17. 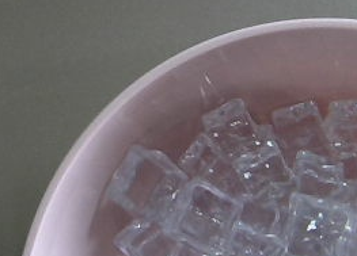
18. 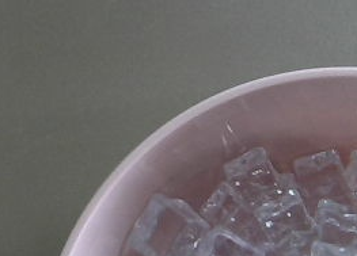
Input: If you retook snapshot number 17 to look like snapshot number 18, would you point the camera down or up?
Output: up
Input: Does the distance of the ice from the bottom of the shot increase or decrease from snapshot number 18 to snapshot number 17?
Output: increase
